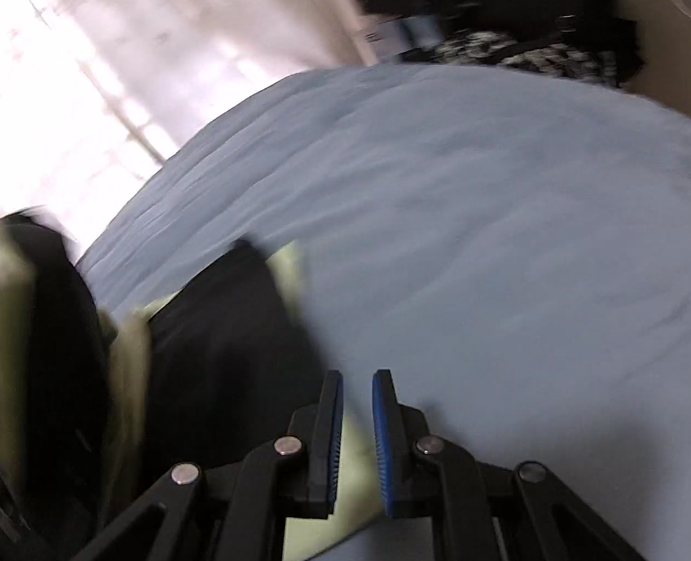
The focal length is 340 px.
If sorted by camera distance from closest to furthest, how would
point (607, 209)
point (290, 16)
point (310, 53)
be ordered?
point (607, 209)
point (290, 16)
point (310, 53)

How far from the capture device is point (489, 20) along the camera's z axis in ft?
1.867

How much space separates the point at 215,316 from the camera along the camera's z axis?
0.903 feet

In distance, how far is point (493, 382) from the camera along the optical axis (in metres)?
0.149

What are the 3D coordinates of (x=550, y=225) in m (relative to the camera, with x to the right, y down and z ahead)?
(0.135, -0.037, 0.190)

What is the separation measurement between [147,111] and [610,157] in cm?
129.1

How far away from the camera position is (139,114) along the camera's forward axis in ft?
3.064

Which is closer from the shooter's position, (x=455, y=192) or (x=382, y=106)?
(x=455, y=192)

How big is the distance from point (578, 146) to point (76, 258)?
152.4 centimetres

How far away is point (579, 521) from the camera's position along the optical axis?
0.042 m

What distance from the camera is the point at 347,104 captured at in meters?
0.509

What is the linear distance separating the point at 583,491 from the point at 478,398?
7.1cm

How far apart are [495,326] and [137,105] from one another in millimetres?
1286

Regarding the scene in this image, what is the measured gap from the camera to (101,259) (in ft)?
2.355

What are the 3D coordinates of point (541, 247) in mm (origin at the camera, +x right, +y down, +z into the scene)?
(122, -22, 184)

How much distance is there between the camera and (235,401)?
20.3cm

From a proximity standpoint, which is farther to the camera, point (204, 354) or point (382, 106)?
point (382, 106)

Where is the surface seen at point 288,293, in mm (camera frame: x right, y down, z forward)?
(-46, 11, 268)

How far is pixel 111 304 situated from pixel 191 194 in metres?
0.256

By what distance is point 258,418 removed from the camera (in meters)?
0.187

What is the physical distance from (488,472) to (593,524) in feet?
0.101

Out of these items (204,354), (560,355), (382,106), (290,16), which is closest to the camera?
(560,355)

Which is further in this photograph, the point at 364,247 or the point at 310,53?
the point at 310,53
